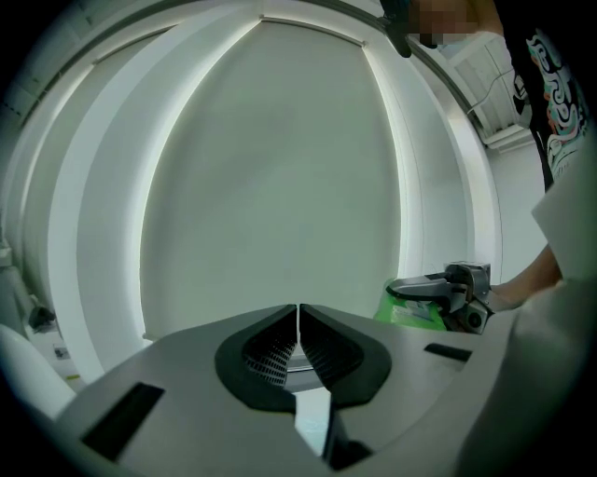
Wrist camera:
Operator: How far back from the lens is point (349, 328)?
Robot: About 2.4 in.
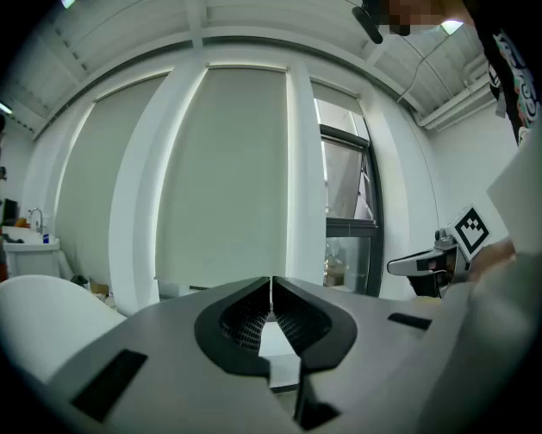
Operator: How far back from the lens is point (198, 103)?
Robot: About 27.4 in.
